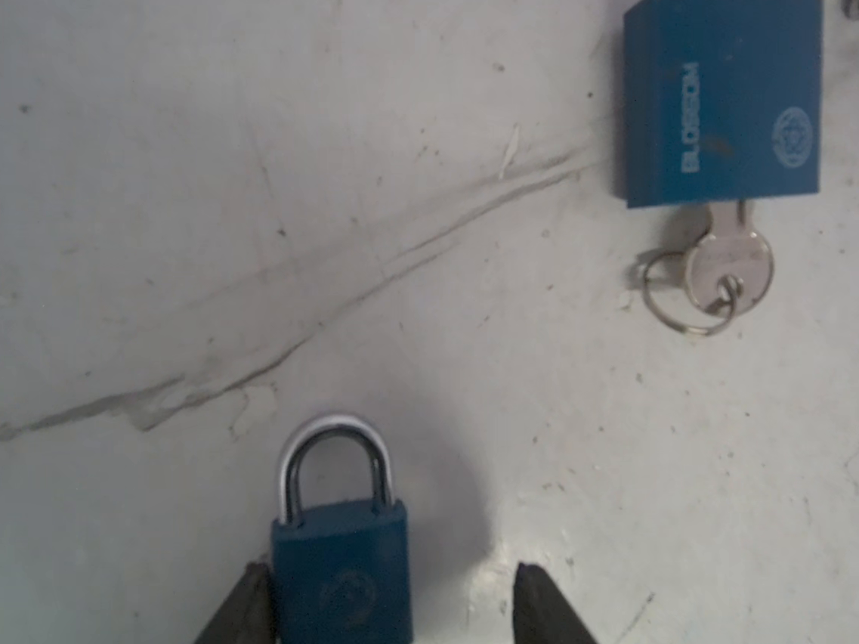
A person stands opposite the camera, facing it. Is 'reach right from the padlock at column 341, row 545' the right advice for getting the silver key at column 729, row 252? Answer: no
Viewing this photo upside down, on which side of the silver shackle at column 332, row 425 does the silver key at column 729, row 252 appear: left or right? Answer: left
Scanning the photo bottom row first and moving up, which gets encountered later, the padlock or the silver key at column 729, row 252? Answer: the silver key
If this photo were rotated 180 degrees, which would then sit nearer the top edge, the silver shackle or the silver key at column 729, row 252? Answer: the silver shackle
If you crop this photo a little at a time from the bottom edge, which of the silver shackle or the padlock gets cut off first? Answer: the padlock
